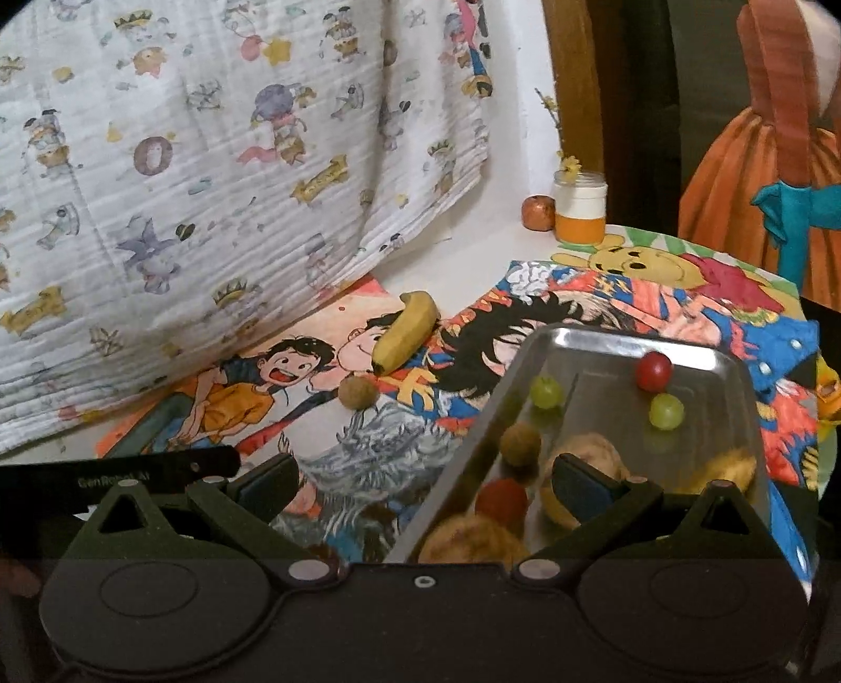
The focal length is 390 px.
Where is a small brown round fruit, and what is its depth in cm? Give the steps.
Pixel: (357, 392)
Opposite edges: (339, 400), (375, 384)
Span in pixels = √((375 - 339)² + (400 - 384)²) = 39 px
Real span ≈ 3.1 cm
Distance from the camera = focal length × real span / span in pixels = 390 × 3.1 / 39 = 31.0 cm
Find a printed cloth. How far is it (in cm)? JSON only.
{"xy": [209, 184], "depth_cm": 27.8}
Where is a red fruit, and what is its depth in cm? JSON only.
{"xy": [501, 499], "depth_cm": 19.5}
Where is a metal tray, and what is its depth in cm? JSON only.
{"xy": [589, 341], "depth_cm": 32.8}
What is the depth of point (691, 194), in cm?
59.9
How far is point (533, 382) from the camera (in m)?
0.276
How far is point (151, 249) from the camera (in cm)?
26.5
